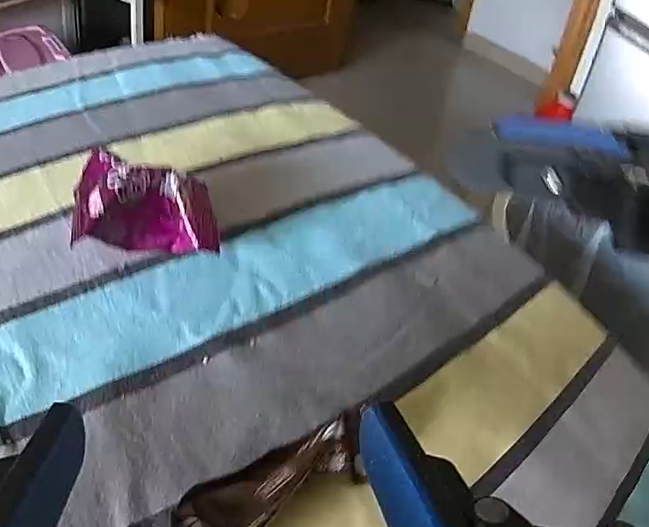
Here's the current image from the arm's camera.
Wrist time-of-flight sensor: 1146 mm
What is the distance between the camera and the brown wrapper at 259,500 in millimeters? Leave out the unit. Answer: 133
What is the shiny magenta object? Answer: A crumpled wrapper
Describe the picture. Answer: A gripper's blue and black fingers hover near a brown wrapper on a striped cloth, with a crumpled magenta wrapper farther back and another blue and black device at the right.
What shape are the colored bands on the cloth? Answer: They are long, straight stripes.
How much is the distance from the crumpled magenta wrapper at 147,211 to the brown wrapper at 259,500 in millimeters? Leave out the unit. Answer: 118
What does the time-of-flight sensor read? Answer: 1146 mm
